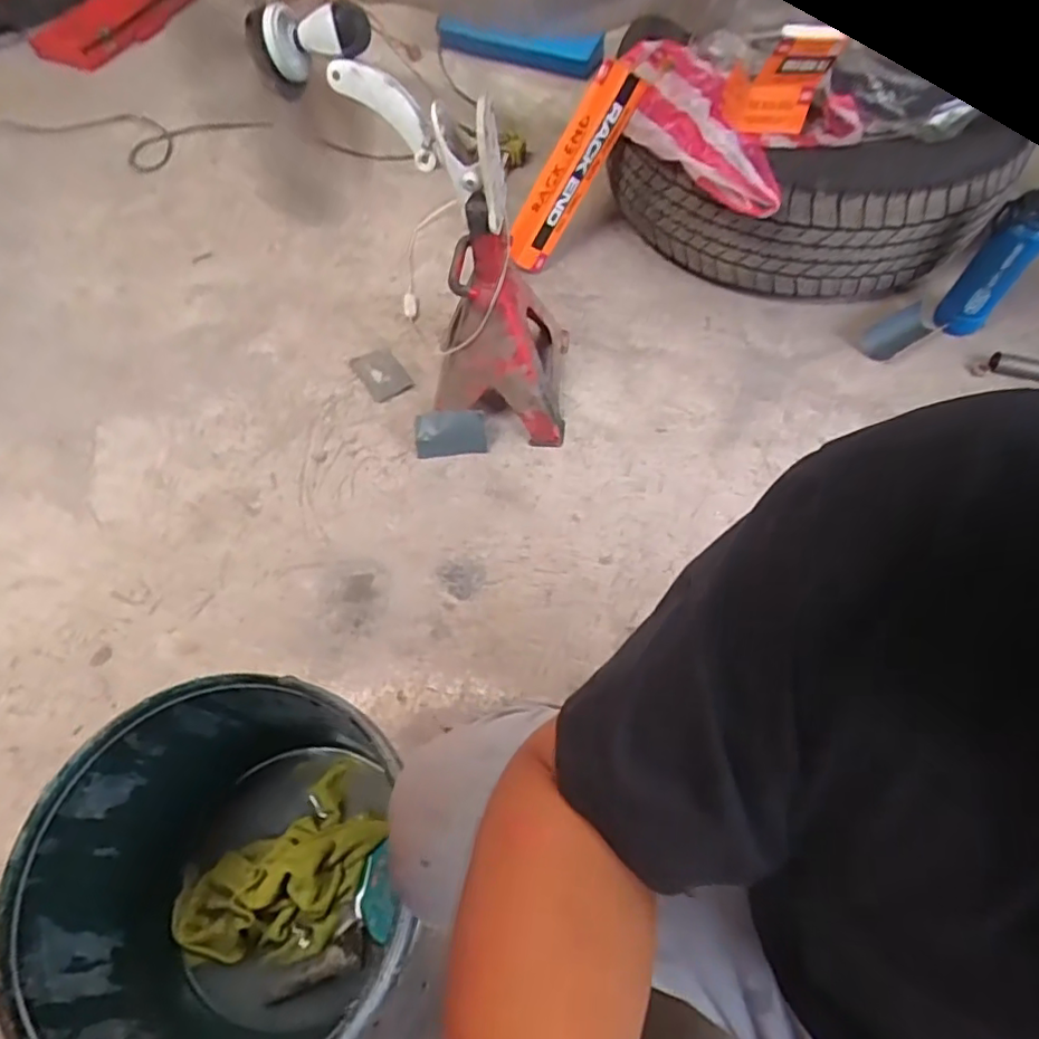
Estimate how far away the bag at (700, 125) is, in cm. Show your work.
Edges: (620, 58), (860, 134)
Actual size ≈ 41.3 cm
Apparent size = √((860 − 620)² + (134 − 58)²) = 252 px
Focal length ≈ 660 px
Depth = focal length × actual size / apparent size = 660 × 41.3 / 252 = 108.2 cm
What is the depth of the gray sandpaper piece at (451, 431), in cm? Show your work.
Edges: (414, 436), (487, 429)
Actual size ≈ 11.7 cm
Apparent size = √((487 − 414)² + (436 − 429)²) = 73 px
Depth = focal length × actual size / apparent size = 660 × 11.7 / 73 = 105.8 cm
